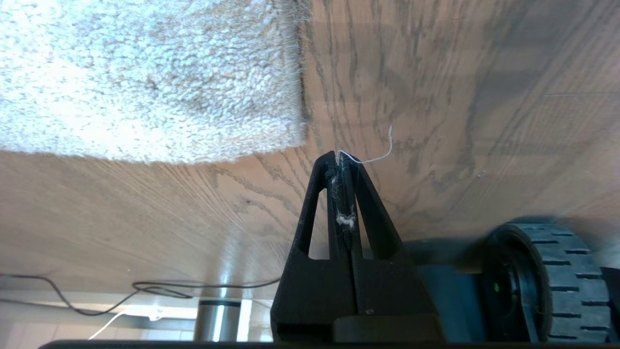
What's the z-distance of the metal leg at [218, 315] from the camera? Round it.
about 121 centimeters

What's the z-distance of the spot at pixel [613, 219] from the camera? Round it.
about 40 centimeters

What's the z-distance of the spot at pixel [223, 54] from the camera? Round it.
about 16 centimeters

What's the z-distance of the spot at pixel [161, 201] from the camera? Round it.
about 39 centimeters

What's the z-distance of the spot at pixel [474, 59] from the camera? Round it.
about 18 centimeters

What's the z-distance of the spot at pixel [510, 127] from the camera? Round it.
about 24 centimeters

